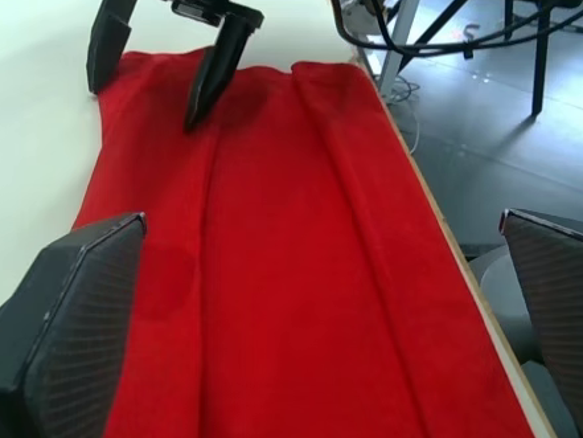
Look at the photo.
Q: What is the distance between the camera and point <201, 11>?
1) 14 cm
2) 28 cm
A: 2)
Q: Judging by depth only, is point <467, 287> nearer to the viewer than point <340, 191>?
1) Yes
2) No
A: 1)
Q: Could you estimate how far point <29, 195> is from the camera?
1) 53 cm
2) 109 cm
3) 26 cm
4) 12 cm
A: 3)
Q: Which is closer: point <89, 402>, point <446, 256>?
1) point <89, 402>
2) point <446, 256>
A: 1)
Q: Give me the range from the camera to point <176, 425>.
1) 30 cm
2) 18 cm
A: 2)
Q: How far is point <176, 425> to point <446, 256>?
1) 67 cm
2) 31 cm
3) 7 cm
4) 14 cm
A: 4)
